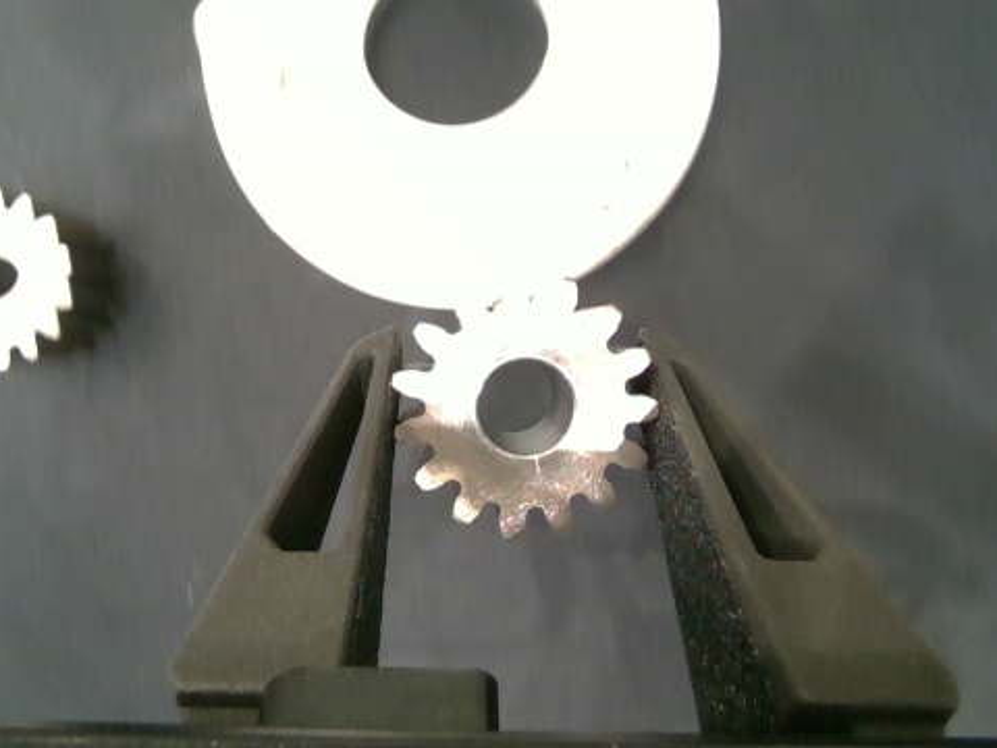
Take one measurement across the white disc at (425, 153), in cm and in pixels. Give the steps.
True size ≈ 12.5 cm
Opposite edges: (227, 153), (692, 153)
Size in pixels = 692 - 227 = 465 px
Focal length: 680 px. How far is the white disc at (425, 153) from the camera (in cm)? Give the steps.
Depth = focal length × true size / size in pixels = 680 × 12.5 / 465 = 18.3 cm
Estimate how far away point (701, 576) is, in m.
0.09
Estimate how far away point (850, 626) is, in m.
0.07
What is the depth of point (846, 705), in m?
0.06
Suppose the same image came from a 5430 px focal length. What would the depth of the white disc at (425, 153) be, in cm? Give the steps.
Depth = focal length × true size / size in pixels = 5430 × 12.5 / 465 = 146.0 cm
